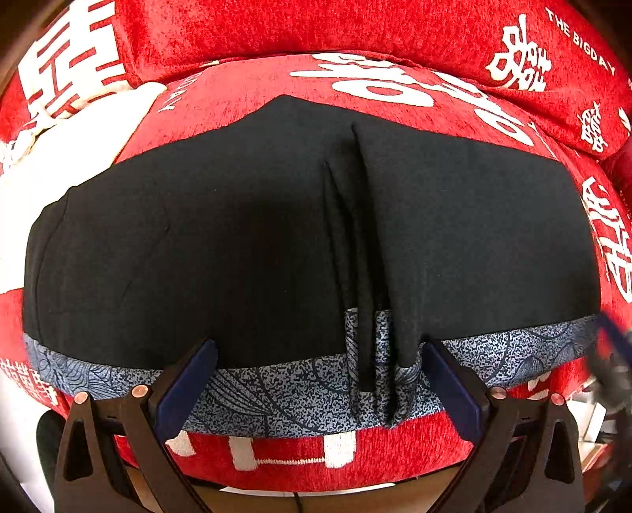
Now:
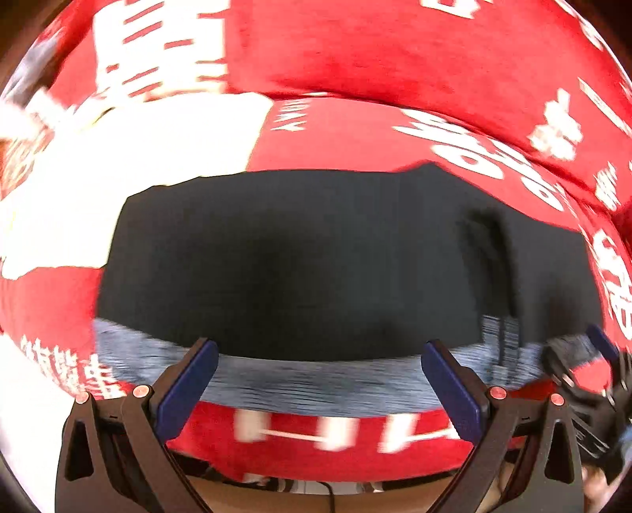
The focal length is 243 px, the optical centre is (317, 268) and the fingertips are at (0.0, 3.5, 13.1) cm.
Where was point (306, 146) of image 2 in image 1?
[171, 122]
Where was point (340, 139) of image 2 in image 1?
[209, 103]
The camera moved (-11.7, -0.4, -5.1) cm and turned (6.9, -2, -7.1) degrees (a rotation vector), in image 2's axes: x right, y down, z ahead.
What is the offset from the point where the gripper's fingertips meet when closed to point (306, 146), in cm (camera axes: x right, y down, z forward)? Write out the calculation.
Same point in image 1: (171, 122)
Lens distortion: too large to triangulate
Depth ≈ 26.5 cm
Right of the camera ≈ -1.3 cm
Down from the camera ≈ -14.5 cm
From the fingertips = (right, down, depth) - fingertips = (-1.3, -14.5, 26.5) - (0.0, 3.5, 13.1) = (-1.3, -18.0, 13.4) cm
Between the fingers? no
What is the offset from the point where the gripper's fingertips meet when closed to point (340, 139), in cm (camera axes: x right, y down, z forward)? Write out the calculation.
Same point in image 1: (209, 103)
Lens distortion: too large to triangulate
Depth ≈ 27.8 cm
Right of the camera ≈ 2.9 cm
Down from the camera ≈ -16.4 cm
From the fingertips = (right, down, depth) - fingertips = (2.9, -16.4, 27.8) - (0.0, 3.5, 13.1) = (2.9, -19.9, 14.7) cm
Between the fingers? no
